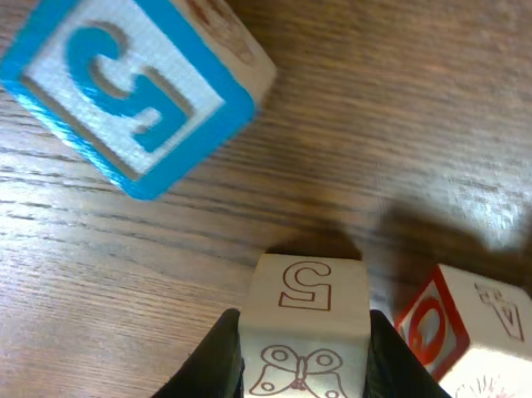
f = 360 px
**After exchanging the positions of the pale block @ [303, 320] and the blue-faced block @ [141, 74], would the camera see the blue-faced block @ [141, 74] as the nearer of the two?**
no

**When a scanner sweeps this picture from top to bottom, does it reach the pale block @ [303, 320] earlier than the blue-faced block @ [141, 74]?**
no

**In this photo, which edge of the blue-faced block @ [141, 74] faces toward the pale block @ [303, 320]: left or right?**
right

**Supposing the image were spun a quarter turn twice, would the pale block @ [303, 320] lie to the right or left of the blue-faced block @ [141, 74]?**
left

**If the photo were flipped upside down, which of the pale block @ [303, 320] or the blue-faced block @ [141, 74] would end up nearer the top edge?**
the pale block

